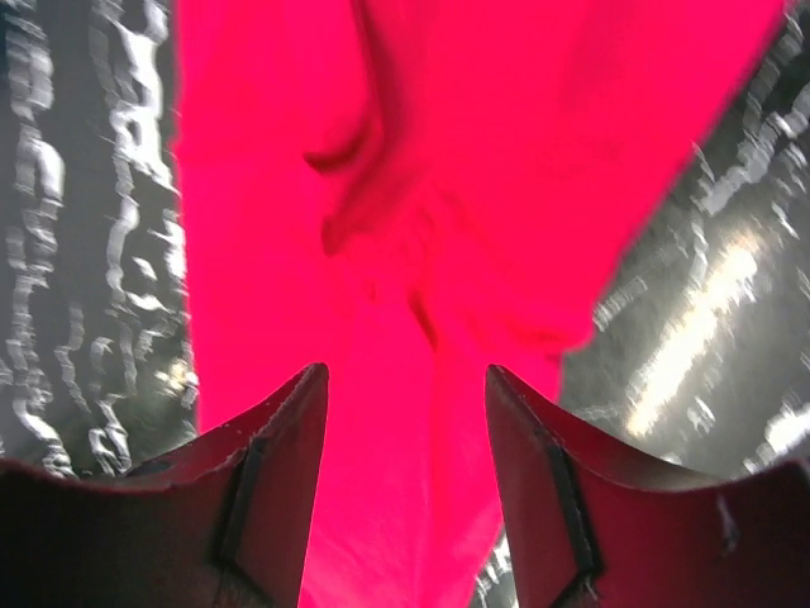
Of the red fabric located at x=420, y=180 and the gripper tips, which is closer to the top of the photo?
The red fabric located at x=420, y=180 is nearer the top of the photo than the gripper tips.
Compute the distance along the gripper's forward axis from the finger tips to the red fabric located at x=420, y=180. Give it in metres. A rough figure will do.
Roughly 0.09 metres ahead of the tips.
